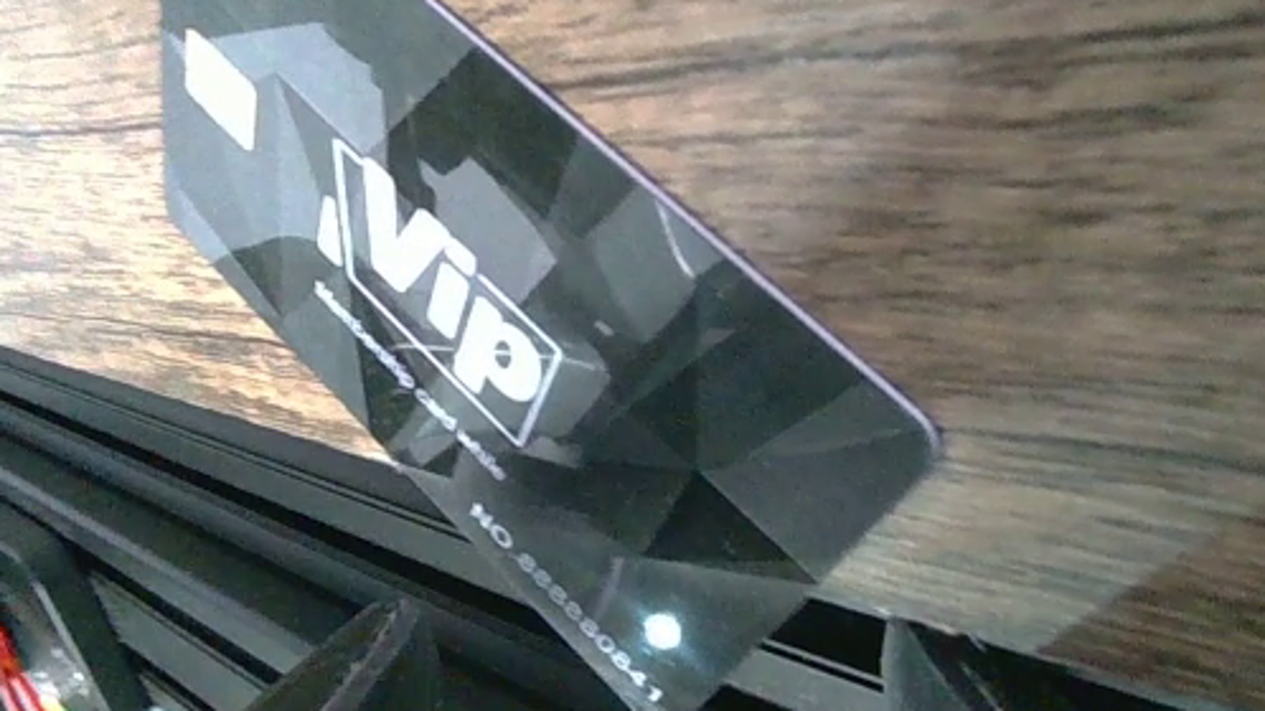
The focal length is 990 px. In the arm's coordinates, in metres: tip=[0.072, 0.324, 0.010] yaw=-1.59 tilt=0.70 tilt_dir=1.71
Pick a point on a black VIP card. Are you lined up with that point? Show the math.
Black VIP card: at (641, 432)
Spot straight below the gripper: (662, 664)
Error right in the picture ~ -0.003 m
Error up in the picture ~ 0.027 m
Picture right, in the arm's axes = (cos(yaw), sin(yaw)) = (cos(-1.59), sin(-1.59)) = (-0.019, -1.000)
Picture up, in the arm's axes = (-sin(yaw), cos(yaw)) = (1.000, -0.019)
Move = error right * picture right + error up * picture up = -0.003 * (-0.019, -1.000) + 0.027 * (1.000, -0.019) = (0.027, 0.002) m
Goal = tip + move = (0.072, 0.324) + (0.027, 0.002) = (0.099, 0.326) m
Distance to move = sqrt(0.027**2 + 0.002**2) = 0.027 m
Lined up (within 0.02 m)? 0.027 >= 0.02, so no
